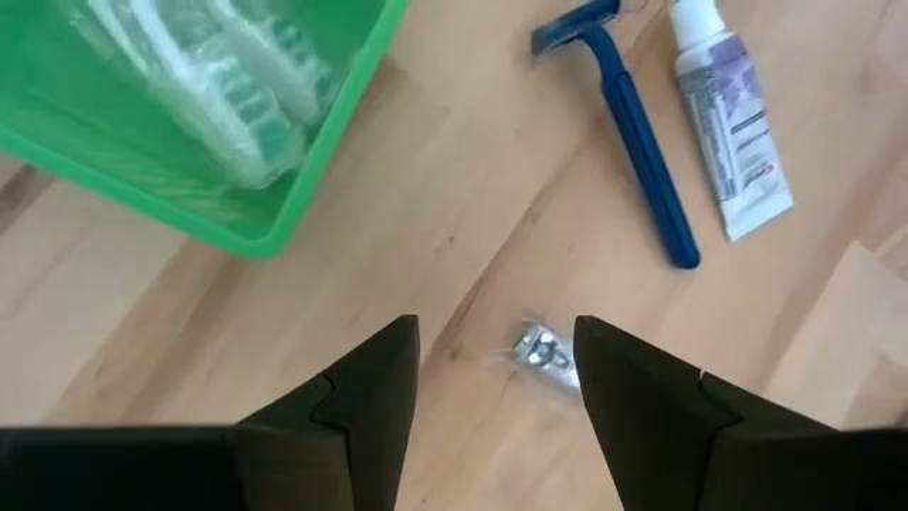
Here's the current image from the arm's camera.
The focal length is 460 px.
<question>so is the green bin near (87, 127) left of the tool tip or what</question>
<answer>yes</answer>
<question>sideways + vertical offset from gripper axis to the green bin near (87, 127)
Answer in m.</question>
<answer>You'd move 0.132 m to the left and 0.045 m up.</answer>
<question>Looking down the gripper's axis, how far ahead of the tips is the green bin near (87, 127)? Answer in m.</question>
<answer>The green bin near (87, 127) is 0.058 m ahead.</answer>
